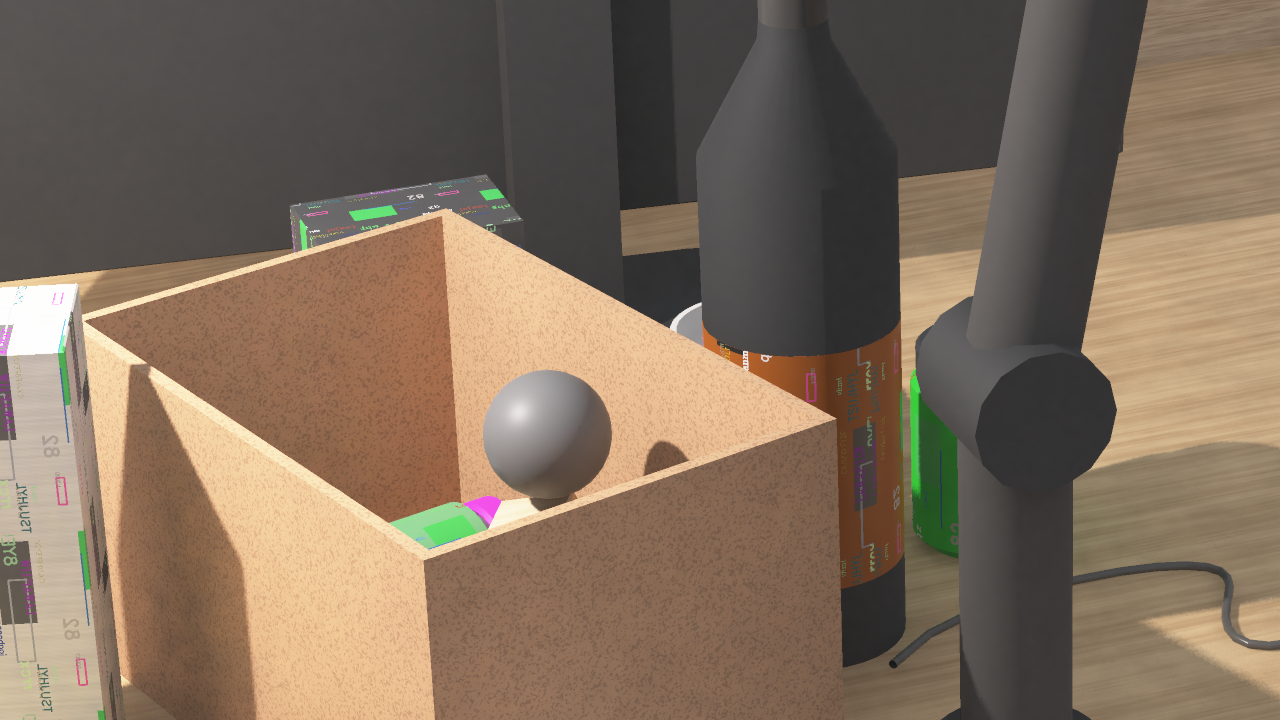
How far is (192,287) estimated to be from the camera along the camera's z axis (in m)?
1.819

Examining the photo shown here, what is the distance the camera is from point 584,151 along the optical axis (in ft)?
6.862

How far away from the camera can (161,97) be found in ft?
6.765

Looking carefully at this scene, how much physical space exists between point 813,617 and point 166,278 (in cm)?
68.4

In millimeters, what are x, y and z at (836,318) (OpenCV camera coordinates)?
(85, -18, 1754)

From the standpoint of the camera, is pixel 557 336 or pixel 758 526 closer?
pixel 758 526

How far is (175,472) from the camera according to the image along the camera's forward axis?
173.6cm

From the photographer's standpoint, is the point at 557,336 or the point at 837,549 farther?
the point at 557,336

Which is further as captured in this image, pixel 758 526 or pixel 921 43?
pixel 921 43

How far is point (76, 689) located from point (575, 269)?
1.599 ft

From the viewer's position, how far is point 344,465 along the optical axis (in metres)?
1.898

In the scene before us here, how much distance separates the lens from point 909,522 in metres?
1.954

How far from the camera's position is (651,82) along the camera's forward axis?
211.3 cm

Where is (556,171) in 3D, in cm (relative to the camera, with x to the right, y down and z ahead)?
(-4.3, -9.7, 209.3)

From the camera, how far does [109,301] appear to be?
7.356ft

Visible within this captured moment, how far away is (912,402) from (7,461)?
453 millimetres

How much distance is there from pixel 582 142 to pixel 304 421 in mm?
284
